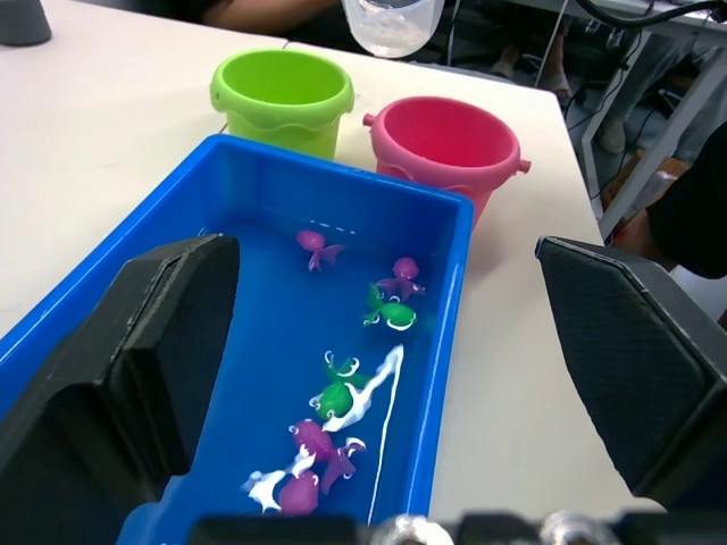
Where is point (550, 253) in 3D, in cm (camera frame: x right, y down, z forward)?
(4.0, -0.4, 9.6)

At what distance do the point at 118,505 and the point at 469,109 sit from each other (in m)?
0.373

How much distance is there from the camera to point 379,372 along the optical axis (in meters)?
0.268

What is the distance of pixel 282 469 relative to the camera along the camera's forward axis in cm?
22.1

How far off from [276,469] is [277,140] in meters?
0.232

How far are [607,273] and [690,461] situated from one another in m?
0.030

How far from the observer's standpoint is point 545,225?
0.422 metres

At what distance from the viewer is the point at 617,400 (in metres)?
0.072

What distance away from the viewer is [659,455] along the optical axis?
0.211 ft

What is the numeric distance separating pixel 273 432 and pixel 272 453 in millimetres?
12

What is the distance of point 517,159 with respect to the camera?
0.323m

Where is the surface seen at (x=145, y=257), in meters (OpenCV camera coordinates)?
(-0.036, -0.002, 0.074)

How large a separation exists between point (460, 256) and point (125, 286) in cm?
21.5

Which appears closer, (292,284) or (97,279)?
(97,279)

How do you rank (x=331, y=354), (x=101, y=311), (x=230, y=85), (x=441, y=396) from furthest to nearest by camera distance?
1. (x=230, y=85)
2. (x=331, y=354)
3. (x=441, y=396)
4. (x=101, y=311)

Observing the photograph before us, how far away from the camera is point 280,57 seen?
0.397m

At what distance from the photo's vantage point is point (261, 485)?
0.215 meters

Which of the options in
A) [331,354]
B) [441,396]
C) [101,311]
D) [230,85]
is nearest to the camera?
[101,311]

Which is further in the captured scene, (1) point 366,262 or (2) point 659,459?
(1) point 366,262

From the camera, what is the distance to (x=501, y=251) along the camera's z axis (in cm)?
38.0

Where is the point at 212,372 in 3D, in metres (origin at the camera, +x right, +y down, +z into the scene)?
(-0.027, 0.018, 0.080)

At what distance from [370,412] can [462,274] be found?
0.306ft

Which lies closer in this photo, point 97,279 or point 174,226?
point 97,279
